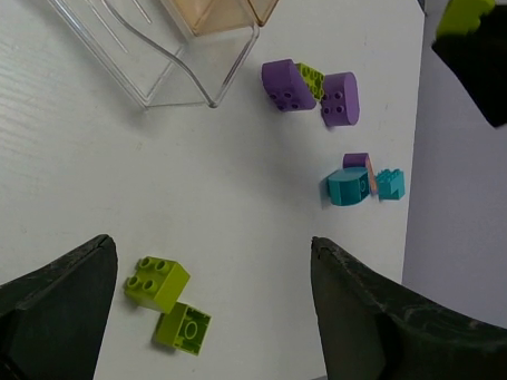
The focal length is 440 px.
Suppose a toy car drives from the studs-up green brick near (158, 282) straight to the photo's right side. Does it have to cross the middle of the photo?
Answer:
Yes.
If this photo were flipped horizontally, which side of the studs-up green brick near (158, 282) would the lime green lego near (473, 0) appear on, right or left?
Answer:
Left.
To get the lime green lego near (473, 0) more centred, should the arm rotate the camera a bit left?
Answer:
No.
